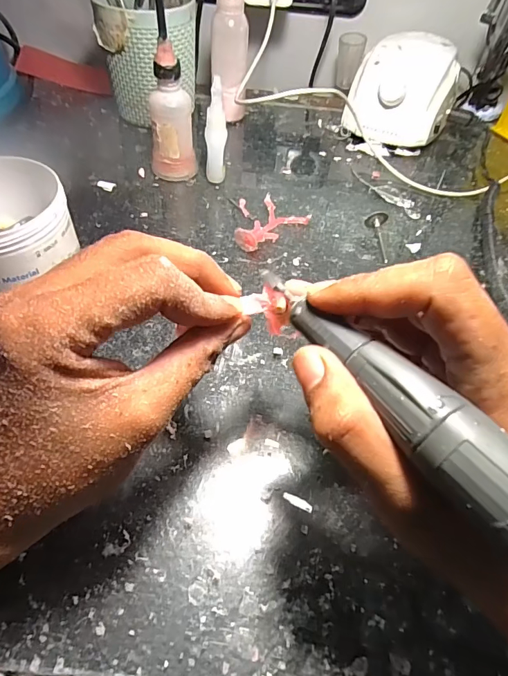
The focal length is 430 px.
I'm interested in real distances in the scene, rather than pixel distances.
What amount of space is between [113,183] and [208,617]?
0.356m

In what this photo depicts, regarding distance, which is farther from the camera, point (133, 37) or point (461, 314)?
point (133, 37)

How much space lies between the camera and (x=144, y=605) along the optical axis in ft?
0.660

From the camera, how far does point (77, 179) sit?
394 millimetres

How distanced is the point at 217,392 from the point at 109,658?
5.60 inches

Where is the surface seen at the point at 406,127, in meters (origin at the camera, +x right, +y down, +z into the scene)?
(0.162, -0.223, 0.451)

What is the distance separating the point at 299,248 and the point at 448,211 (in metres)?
0.164

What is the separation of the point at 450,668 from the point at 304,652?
0.068m

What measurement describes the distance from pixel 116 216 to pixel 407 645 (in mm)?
360

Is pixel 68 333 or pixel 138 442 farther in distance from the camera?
pixel 138 442

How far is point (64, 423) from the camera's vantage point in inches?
5.68

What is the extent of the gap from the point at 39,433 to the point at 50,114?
45.9 cm

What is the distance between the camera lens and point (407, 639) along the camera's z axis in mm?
201

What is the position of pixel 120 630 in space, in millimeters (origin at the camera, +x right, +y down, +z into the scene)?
(-61, 134, 195)

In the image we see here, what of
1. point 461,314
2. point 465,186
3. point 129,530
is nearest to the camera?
point 461,314

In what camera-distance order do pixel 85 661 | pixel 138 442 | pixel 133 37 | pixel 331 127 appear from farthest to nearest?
pixel 331 127 → pixel 133 37 → pixel 85 661 → pixel 138 442

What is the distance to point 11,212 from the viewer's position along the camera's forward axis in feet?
1.093

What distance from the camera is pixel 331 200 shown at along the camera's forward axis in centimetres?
41.3

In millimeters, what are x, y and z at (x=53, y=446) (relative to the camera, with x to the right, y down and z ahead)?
(-68, 37, 145)

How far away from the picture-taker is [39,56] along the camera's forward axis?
513 millimetres

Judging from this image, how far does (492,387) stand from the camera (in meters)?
0.132

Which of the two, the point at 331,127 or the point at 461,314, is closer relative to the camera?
the point at 461,314

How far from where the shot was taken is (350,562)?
21.9 cm
